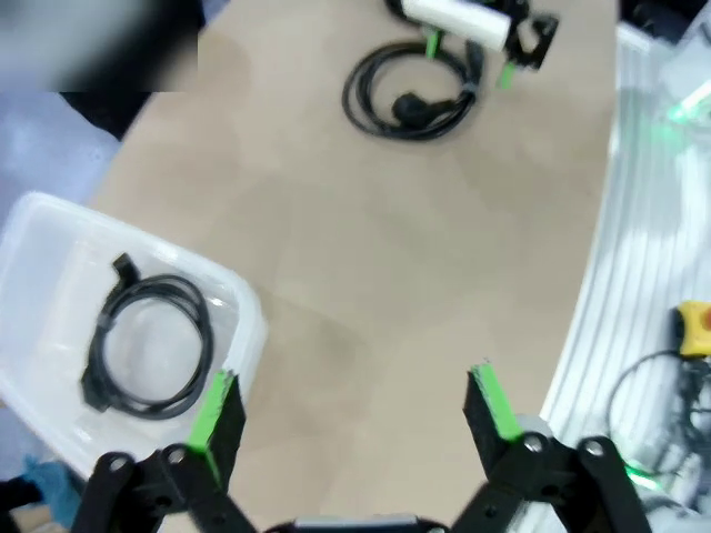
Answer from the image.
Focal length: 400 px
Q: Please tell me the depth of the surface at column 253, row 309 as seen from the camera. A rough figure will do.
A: The camera is 30 cm from the surface at column 253, row 309.
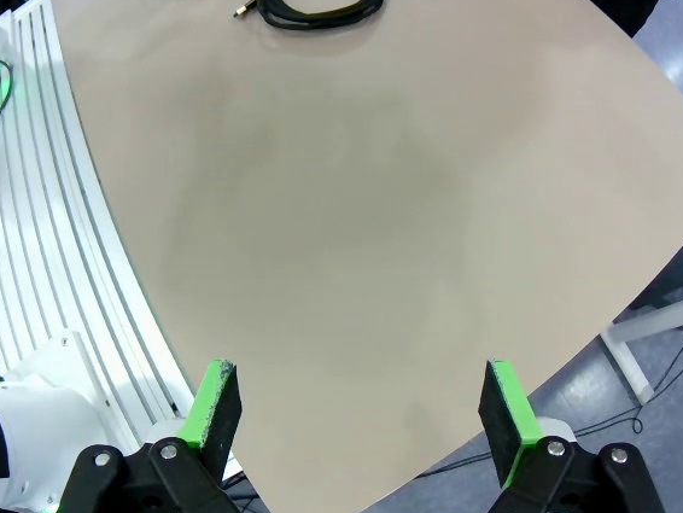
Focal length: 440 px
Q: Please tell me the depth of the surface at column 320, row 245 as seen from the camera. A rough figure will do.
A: The camera is 33 cm from the surface at column 320, row 245.
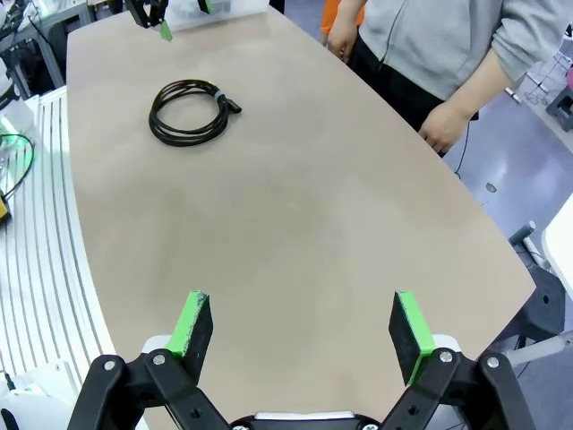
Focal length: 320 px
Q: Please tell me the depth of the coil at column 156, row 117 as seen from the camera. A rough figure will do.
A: The camera is 50 cm from the coil at column 156, row 117.
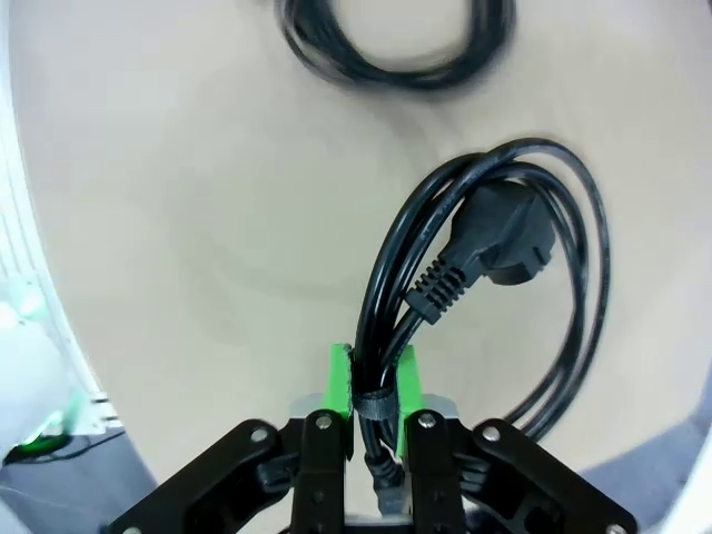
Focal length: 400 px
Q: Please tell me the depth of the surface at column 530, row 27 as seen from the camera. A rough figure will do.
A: The camera is 21 cm from the surface at column 530, row 27.
